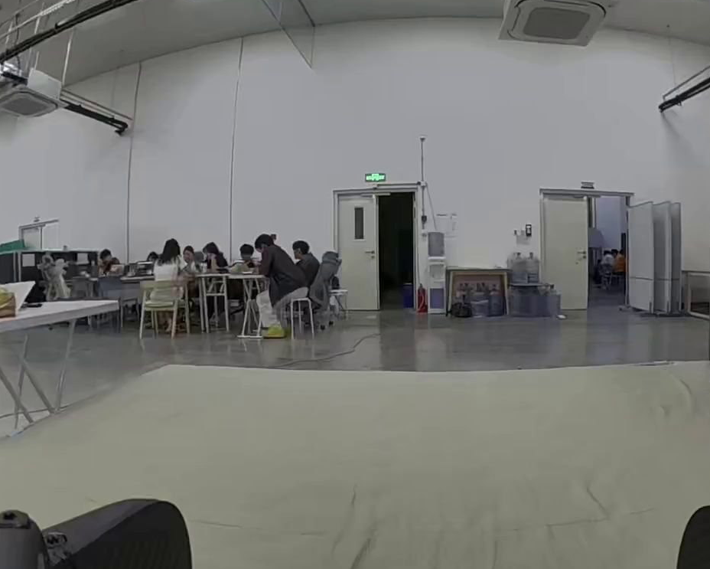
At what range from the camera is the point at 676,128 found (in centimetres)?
632.5

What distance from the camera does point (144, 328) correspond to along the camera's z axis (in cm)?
579.3

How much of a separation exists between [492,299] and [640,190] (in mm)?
3577

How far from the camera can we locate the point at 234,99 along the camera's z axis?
773.7 cm

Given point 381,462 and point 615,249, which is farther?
point 615,249

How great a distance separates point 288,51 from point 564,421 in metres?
8.361

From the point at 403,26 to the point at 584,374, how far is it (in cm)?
779.7

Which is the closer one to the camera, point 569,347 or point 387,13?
point 569,347

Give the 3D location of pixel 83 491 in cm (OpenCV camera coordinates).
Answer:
(-47.4, 33.2, 59.7)

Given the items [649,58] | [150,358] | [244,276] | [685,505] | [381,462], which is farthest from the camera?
[649,58]

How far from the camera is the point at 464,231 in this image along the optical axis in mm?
7183

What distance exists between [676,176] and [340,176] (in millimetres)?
6255

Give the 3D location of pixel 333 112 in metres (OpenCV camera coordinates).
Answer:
(-0.454, -3.051, 7.447)

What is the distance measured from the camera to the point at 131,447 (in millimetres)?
789

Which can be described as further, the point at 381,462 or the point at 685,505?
the point at 381,462

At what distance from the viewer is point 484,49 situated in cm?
691.0

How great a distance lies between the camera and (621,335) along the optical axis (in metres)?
4.490

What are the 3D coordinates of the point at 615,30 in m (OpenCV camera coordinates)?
(4.746, -5.034, 6.396)

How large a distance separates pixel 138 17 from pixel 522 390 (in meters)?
8.526

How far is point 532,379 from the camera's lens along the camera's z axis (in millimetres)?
1178

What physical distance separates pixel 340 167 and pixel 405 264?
2089 millimetres

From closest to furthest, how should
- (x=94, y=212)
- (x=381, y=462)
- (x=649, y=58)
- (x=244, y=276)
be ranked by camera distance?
(x=381, y=462), (x=244, y=276), (x=649, y=58), (x=94, y=212)

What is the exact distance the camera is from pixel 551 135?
6816 millimetres
